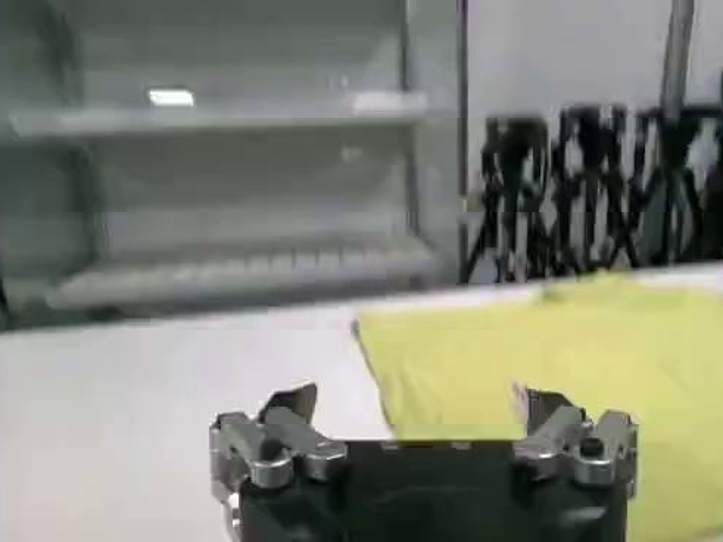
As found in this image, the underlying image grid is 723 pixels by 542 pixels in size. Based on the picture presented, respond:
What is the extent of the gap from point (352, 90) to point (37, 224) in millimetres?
888

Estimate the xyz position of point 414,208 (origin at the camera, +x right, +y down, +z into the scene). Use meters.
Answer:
(0.159, -0.185, 1.437)

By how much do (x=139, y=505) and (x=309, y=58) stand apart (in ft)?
4.374

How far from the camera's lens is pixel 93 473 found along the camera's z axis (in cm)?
37.4

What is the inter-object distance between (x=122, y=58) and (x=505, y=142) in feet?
3.485

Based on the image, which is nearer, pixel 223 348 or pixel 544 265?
pixel 223 348

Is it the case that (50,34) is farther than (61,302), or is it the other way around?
(50,34)

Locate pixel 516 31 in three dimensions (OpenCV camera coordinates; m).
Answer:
(0.538, -0.830, 1.661)

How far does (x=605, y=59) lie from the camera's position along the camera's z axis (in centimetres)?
173.0

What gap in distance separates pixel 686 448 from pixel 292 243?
116.3cm

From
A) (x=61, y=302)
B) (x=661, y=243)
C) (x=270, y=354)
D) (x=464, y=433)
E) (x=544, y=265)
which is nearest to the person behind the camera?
(x=464, y=433)

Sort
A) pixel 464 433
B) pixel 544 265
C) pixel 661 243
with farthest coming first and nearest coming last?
1. pixel 661 243
2. pixel 544 265
3. pixel 464 433

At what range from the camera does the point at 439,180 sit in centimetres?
118.7

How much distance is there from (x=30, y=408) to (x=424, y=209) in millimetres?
1017

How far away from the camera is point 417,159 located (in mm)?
1367

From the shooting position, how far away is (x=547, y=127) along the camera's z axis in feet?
3.846

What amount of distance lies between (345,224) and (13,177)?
2.683 ft

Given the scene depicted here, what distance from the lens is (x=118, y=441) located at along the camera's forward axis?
0.413 metres

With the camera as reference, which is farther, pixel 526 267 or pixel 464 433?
pixel 526 267

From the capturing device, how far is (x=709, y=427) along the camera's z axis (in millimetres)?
368

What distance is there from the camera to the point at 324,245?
4.502 feet

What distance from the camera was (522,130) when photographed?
1225mm

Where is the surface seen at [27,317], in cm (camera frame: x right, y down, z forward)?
(-69.4, 9.7, 104.1)
